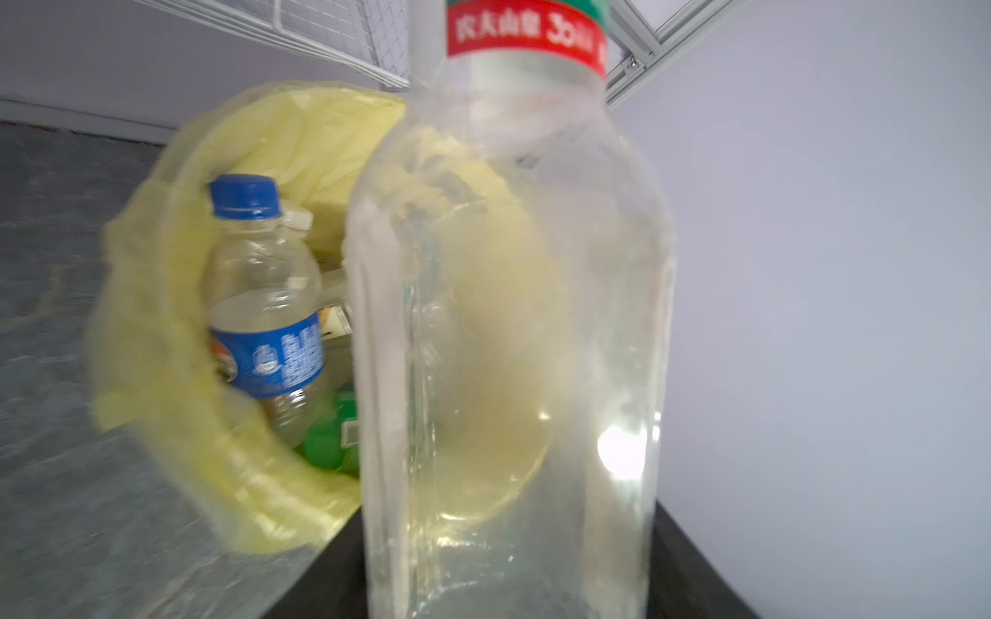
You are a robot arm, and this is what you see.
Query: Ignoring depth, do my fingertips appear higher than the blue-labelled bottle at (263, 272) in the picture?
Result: No.
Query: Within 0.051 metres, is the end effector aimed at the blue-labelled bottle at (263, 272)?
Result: no
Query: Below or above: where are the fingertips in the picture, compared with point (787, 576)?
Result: Above.
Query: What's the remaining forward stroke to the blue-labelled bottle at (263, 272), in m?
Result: 0.113 metres.
